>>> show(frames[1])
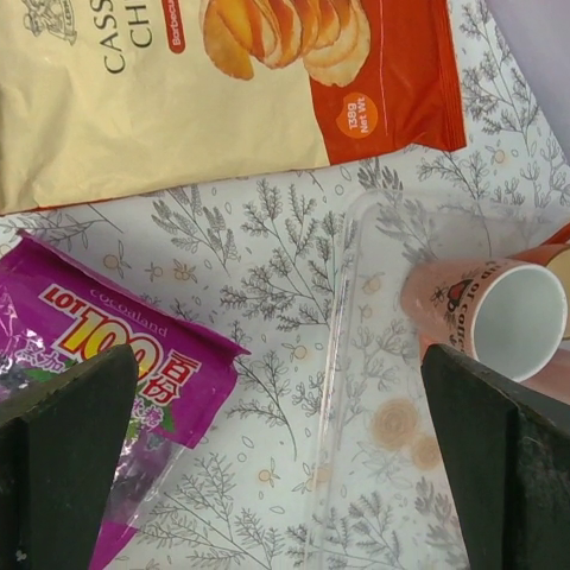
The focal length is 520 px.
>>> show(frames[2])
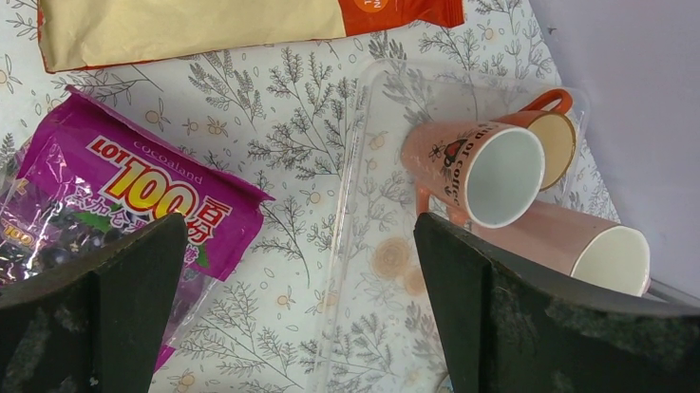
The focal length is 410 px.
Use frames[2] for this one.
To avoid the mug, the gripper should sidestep left.
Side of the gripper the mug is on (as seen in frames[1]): right
